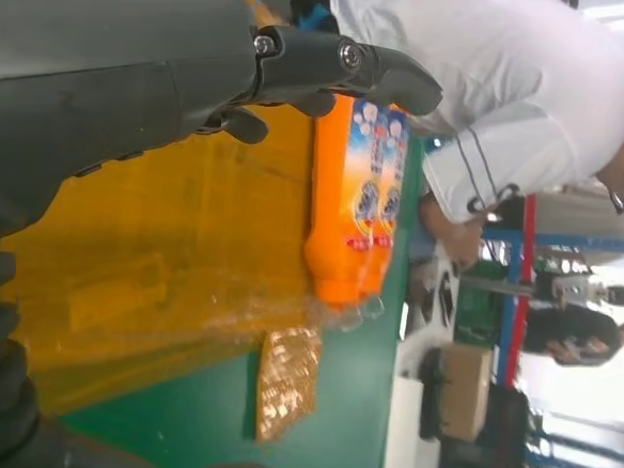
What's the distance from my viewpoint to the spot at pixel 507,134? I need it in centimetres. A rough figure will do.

69 centimetres.

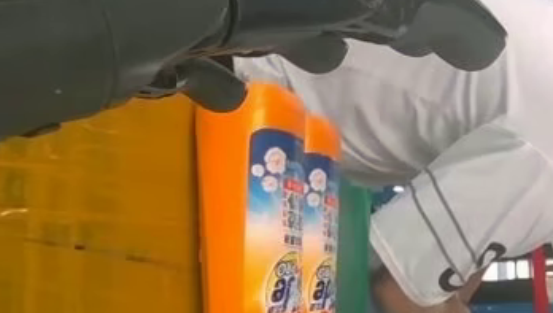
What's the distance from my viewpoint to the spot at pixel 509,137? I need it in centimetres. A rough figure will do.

75 centimetres.

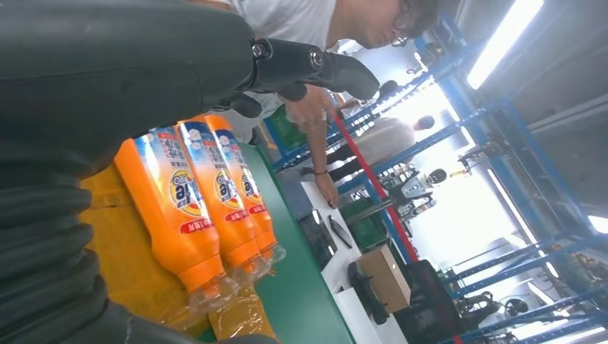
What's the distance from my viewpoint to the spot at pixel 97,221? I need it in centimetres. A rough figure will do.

32 centimetres.

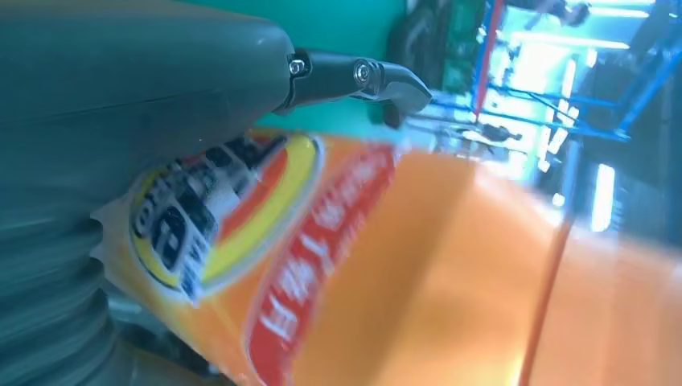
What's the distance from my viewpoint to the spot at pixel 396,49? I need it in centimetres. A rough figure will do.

69 centimetres.

